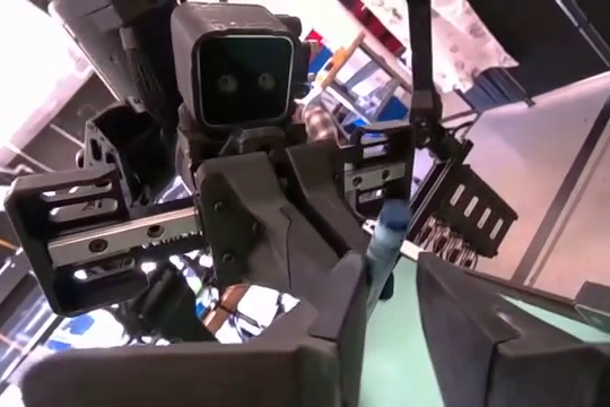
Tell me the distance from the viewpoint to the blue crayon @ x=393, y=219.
That's 10 centimeters.
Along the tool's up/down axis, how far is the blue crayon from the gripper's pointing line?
Should be 2 centimeters up.
